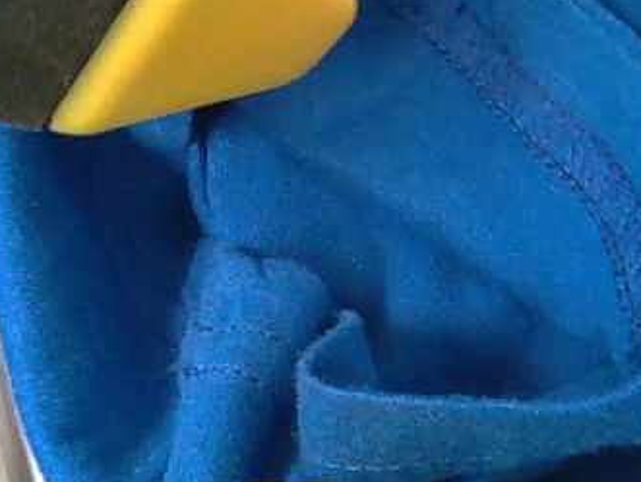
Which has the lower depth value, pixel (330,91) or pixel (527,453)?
pixel (527,453)
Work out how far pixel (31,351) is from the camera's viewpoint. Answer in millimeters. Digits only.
102
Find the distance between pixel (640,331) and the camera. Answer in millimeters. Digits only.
102
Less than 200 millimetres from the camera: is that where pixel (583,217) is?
Yes
